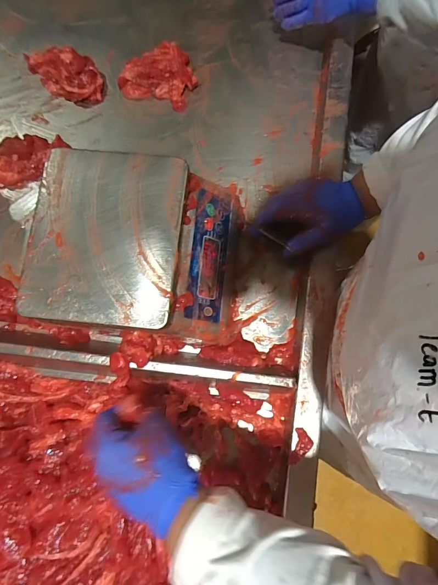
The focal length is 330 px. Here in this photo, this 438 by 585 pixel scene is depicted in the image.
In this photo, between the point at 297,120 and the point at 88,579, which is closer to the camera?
the point at 88,579

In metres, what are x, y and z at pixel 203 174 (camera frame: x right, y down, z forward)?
(-0.027, -0.201, 0.554)

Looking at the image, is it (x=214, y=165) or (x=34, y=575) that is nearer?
(x=34, y=575)

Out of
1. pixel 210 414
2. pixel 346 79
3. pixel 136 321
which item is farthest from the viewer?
pixel 346 79

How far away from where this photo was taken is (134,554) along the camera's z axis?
41.4 cm

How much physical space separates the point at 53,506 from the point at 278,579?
32.4 cm

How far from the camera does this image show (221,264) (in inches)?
18.54

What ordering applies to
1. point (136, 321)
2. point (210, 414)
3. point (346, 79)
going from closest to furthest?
point (136, 321) < point (210, 414) < point (346, 79)

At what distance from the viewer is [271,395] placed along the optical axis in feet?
1.561

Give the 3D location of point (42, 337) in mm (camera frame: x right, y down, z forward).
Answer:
(-256, 65, 473)

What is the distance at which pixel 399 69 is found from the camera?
0.567 m

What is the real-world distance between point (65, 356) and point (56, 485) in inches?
6.51

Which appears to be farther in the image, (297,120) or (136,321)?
(297,120)

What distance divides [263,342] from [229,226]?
183 millimetres

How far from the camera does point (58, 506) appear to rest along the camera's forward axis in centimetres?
42.1

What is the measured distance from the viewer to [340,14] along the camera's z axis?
1.627ft

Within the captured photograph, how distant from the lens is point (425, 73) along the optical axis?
540 millimetres

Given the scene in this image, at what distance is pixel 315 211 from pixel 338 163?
127 millimetres

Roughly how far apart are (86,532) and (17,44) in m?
0.820

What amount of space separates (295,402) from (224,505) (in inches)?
8.07

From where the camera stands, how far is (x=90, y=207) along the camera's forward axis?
1.357 feet

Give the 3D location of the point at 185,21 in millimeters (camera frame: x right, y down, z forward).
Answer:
(-60, -493, 595)

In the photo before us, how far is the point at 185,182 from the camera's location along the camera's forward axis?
16.55 inches
